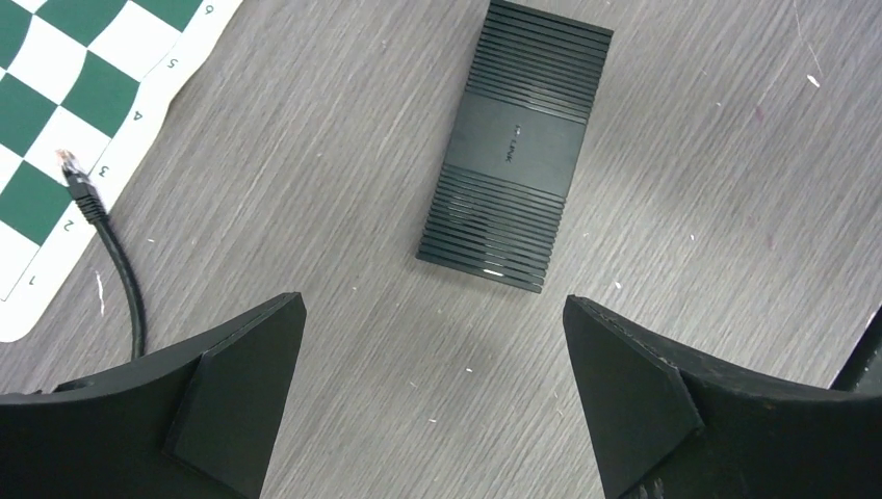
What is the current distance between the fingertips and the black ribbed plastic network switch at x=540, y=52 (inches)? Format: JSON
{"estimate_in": 6.0}
